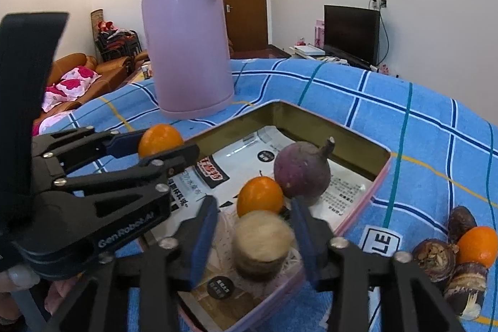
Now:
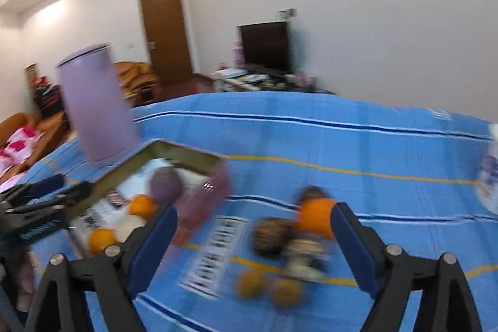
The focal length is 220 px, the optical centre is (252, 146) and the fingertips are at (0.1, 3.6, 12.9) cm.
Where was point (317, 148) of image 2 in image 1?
[452, 161]
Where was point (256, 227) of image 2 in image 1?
[413, 248]
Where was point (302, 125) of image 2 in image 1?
[440, 130]
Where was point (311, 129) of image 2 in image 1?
[447, 136]
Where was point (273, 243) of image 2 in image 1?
[444, 273]
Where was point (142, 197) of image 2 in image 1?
[265, 181]
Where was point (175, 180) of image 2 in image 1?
[324, 167]
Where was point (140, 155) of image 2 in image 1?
[252, 117]
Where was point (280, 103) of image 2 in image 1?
[420, 97]
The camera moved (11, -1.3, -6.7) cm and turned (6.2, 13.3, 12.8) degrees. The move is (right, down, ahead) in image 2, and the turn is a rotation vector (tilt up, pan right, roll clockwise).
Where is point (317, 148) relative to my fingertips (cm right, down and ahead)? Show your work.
Match in image 1: (452, 161)
Lens distortion: too large to triangulate
Depth by eye ≈ 31.6 cm
Right of the camera ≈ 9.6 cm
Down from the camera ≈ 0.3 cm
Offset = (right, down, depth) - fingertips = (9.6, 0.3, 31.6) - (0.1, 3.6, 12.9) = (9.5, -3.3, 18.7) cm
Between the fingers? no
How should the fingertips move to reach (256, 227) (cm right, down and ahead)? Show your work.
Match in image 1: (413, 248)
Lens distortion: too large to triangulate
Depth by eye ≈ 19.5 cm
Right of the camera ≈ 0.4 cm
Down from the camera ≈ 7.5 cm
Offset = (right, down, depth) - fingertips = (0.4, 7.5, 19.5) - (0.1, 3.6, 12.9) = (0.3, 3.9, 6.6) cm
Between the fingers? no
